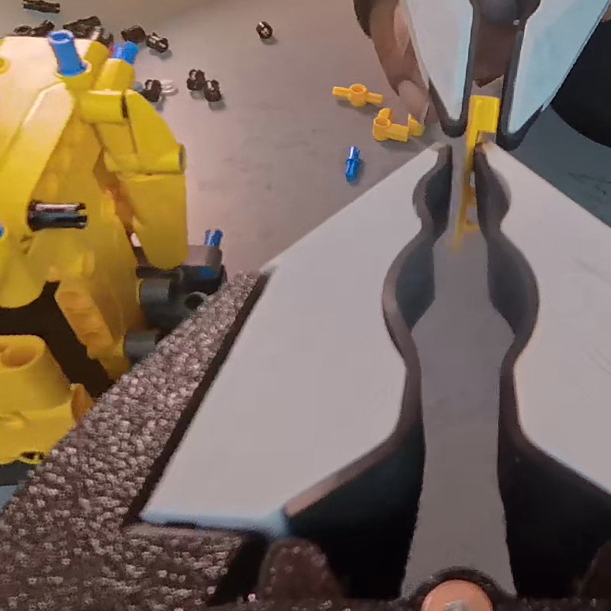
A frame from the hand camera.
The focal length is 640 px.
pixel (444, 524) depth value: 183 mm
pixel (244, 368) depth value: 87 mm
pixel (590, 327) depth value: 81 mm
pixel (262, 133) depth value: 286 mm
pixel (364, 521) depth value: 74 mm
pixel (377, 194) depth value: 115 mm
